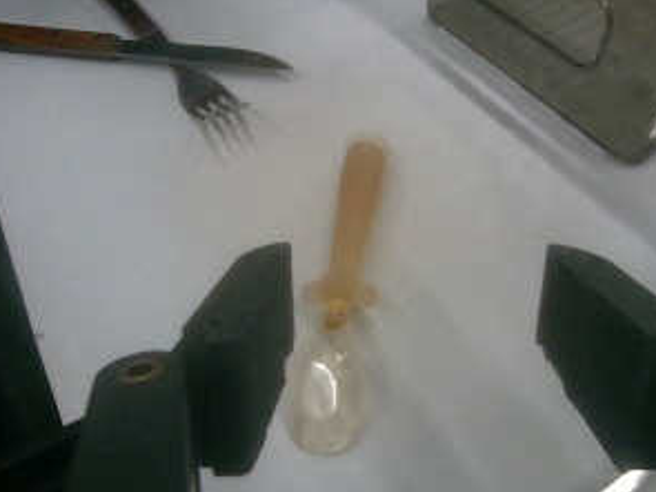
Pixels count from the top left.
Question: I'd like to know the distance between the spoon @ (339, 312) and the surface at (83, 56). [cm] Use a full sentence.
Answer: The distance from the spoon @ (339, 312) to the surface at (83, 56) is 23.0cm.

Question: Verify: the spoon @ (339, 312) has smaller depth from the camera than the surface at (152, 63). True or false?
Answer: True.

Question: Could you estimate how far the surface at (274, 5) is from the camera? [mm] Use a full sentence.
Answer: The camera sees the surface at (274, 5) at a depth of 302mm.

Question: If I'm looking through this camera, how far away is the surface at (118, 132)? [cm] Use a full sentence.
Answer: The camera sees the surface at (118, 132) at a depth of 25.7cm.

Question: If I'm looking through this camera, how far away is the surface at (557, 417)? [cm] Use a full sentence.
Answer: The surface at (557, 417) is at a depth of 15.5cm.

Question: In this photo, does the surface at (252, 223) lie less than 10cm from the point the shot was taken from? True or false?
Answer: False.

